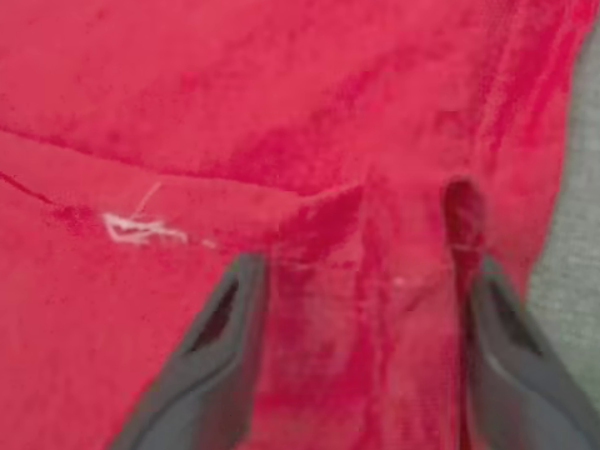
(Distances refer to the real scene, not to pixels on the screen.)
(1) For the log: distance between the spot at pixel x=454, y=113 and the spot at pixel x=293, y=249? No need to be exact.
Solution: about 4 centimetres
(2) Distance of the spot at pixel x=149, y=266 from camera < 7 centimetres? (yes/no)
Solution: no
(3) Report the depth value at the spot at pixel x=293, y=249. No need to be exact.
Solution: about 12 centimetres
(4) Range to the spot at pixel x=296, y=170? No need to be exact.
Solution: about 13 centimetres
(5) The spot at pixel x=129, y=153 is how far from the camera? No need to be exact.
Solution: about 14 centimetres
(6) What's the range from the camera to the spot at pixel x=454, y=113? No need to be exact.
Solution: about 12 centimetres
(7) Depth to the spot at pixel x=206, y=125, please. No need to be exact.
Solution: about 14 centimetres
